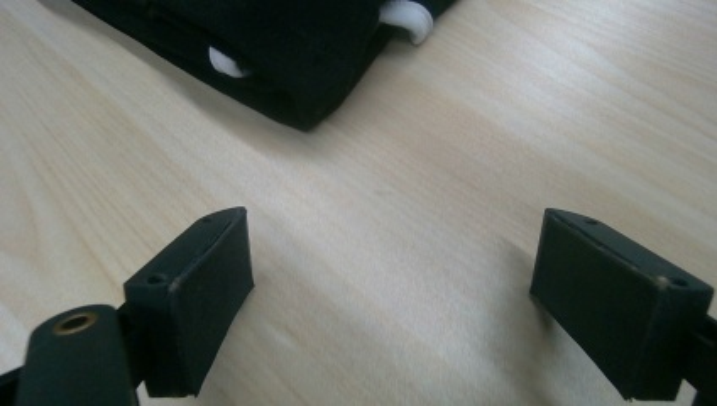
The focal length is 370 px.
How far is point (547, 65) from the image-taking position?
147 millimetres

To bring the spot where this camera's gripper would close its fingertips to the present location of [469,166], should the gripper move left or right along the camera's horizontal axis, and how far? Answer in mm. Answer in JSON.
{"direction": "right", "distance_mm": 29}

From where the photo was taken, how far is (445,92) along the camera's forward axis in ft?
0.459

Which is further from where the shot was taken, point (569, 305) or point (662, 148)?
point (662, 148)

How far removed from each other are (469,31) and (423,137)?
0.198 ft

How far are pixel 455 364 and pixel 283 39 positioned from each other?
11.0 centimetres

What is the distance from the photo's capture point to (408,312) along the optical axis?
0.106 m

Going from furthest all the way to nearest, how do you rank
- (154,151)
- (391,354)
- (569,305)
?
(154,151), (391,354), (569,305)

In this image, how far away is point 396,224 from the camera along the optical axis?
116 millimetres

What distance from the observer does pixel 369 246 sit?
11.3cm

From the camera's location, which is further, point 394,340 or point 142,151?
point 142,151

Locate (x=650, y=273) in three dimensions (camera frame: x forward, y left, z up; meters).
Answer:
(0.061, -0.049, -0.012)

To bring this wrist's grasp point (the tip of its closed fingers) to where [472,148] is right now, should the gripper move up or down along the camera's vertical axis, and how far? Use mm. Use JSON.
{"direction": "up", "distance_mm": 26}

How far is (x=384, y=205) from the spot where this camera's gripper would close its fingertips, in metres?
0.009

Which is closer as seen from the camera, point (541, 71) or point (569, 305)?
point (569, 305)

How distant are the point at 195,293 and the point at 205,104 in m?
0.093

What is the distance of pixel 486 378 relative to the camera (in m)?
0.099

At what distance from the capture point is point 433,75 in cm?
14.4

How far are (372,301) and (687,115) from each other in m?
0.136

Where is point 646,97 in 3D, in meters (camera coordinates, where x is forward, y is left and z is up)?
(0.140, -0.111, 0.040)

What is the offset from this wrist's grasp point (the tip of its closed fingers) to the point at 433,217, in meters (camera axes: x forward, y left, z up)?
(0.005, -0.015, 0.002)

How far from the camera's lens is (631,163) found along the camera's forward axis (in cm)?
12.7

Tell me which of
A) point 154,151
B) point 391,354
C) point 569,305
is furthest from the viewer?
point 154,151

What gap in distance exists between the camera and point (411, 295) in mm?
108

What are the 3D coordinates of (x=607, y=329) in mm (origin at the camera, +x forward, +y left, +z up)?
(69, -47, -24)

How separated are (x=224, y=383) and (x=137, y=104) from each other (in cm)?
10.5

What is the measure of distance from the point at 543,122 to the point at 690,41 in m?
0.082
